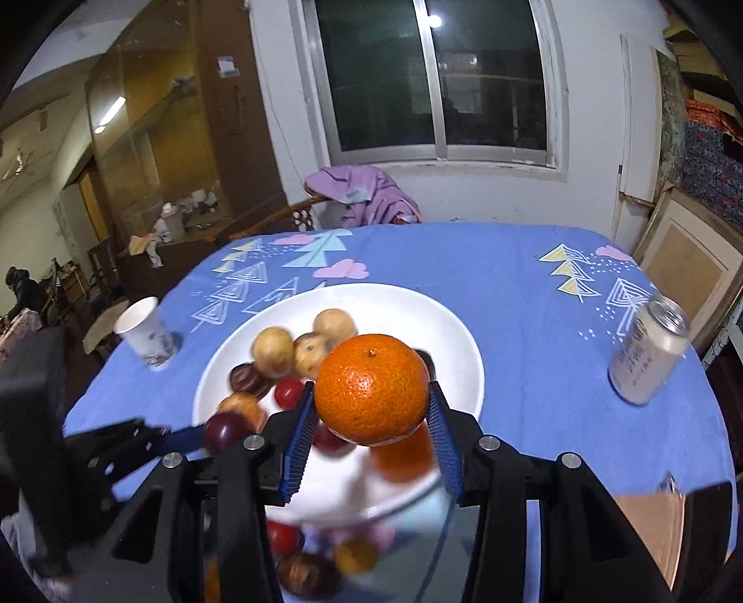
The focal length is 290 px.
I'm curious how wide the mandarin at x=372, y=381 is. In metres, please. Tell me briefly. Around 0.043 meters, I'd say.
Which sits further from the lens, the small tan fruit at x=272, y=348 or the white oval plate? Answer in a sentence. That would be the small tan fruit.
